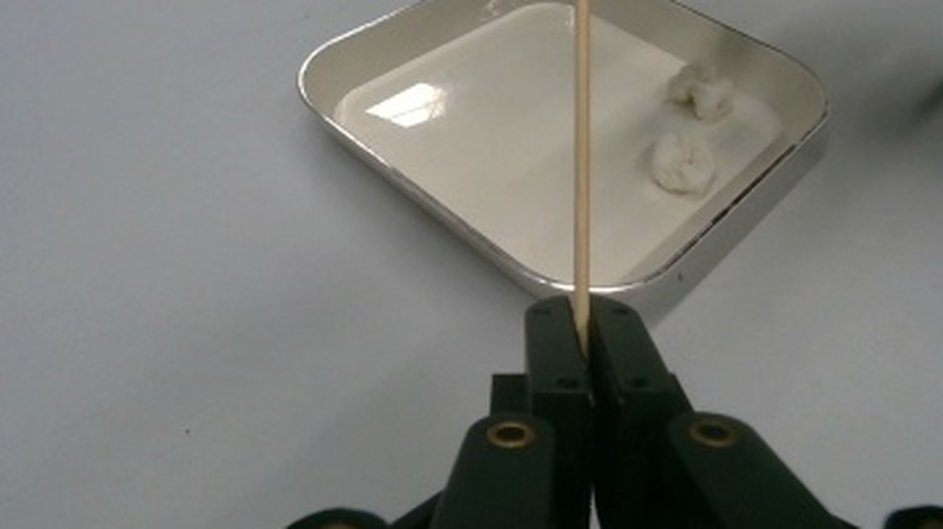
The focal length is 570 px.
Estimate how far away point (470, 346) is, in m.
0.159
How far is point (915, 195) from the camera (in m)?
0.203
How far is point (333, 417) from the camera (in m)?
0.145
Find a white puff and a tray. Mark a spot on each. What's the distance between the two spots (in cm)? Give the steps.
White puff: pixel (684, 163), depth ≈ 19.1 cm
Tray: pixel (436, 90), depth ≈ 22.2 cm
Offset across the image ≈ 9.5 cm
Depth offset = 22.2 − 19.1 = 3.1 cm
Distance = √(offset across the image² + depth offset²) = √(9.5² + 3.1²) = 10.0 cm
